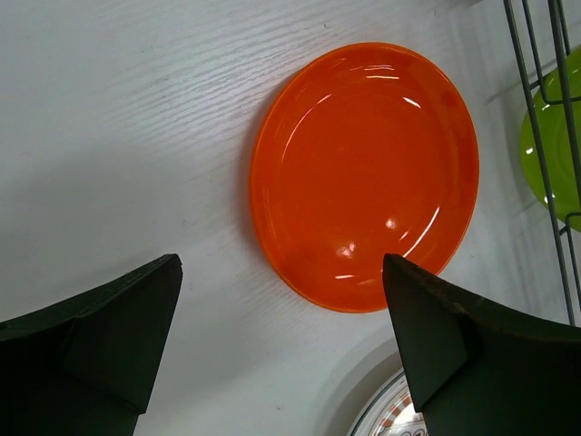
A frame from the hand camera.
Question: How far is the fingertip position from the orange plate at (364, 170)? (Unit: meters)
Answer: 0.088 meters

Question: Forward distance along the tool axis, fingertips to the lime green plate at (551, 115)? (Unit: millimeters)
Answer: 114 millimeters

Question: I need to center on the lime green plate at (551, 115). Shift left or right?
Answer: Right

